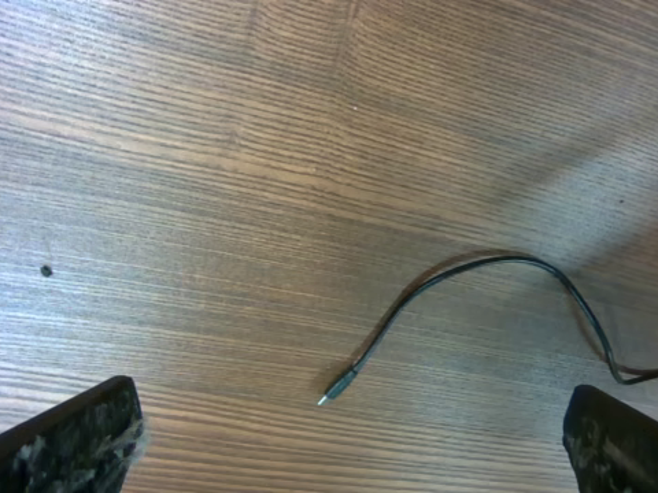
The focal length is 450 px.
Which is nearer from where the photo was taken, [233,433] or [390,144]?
[390,144]

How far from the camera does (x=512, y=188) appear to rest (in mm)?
215

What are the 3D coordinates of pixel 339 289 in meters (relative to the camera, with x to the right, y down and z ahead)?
(0.006, 0.022, 0.231)

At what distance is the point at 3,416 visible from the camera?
247 mm

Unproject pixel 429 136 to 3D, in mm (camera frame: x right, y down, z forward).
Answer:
(47, -51, 202)

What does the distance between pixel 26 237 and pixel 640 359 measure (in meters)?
0.349

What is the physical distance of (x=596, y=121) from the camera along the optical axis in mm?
204

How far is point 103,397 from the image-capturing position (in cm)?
8.5

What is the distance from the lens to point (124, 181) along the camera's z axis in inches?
7.91

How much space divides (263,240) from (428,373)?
0.412 ft

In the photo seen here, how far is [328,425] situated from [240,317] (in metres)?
0.092

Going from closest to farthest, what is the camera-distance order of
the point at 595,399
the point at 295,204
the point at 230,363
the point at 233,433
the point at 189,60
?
1. the point at 595,399
2. the point at 189,60
3. the point at 295,204
4. the point at 230,363
5. the point at 233,433

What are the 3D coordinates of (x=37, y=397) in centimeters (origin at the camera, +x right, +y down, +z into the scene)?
(-15.4, 8.0, 24.4)

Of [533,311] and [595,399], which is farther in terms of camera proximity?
[533,311]

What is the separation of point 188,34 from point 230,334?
143 mm

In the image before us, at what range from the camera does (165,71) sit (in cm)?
18.4

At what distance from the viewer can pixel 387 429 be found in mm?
274

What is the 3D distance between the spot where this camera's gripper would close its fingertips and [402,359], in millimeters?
165

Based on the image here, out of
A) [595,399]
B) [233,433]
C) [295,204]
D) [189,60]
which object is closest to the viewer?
[595,399]

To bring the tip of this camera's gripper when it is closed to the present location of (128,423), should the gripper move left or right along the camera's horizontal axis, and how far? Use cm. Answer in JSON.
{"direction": "left", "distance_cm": 4.7}

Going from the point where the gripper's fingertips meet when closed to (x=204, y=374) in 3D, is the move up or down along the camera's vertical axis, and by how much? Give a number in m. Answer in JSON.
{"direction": "down", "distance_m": 0.036}

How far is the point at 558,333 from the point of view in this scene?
255 millimetres

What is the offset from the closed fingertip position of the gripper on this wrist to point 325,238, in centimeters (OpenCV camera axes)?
(-0.7, -3.8, 12.4)

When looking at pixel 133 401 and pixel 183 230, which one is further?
pixel 183 230

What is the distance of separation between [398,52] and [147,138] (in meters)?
0.113

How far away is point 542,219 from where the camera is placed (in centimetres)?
22.4

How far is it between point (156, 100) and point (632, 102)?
0.216 meters
